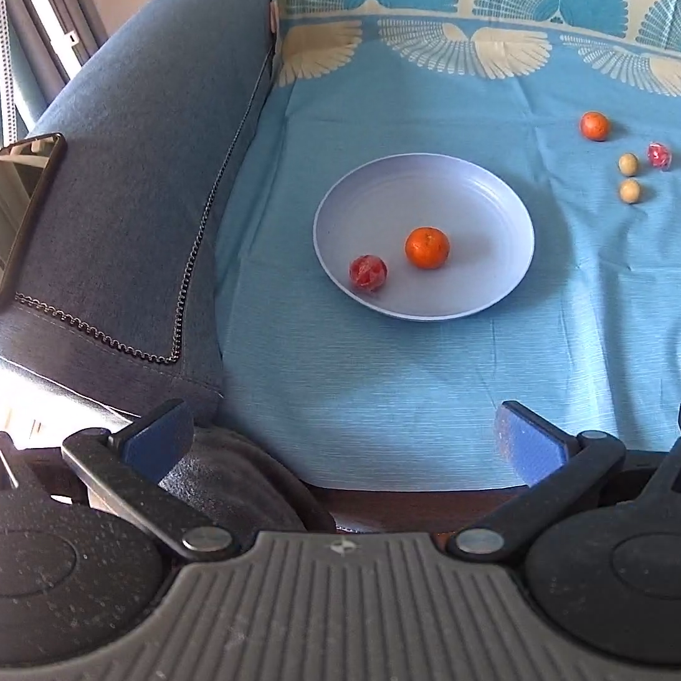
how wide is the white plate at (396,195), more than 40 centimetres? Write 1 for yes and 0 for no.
0

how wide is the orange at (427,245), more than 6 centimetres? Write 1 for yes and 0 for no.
0

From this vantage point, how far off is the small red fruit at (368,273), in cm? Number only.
38.1

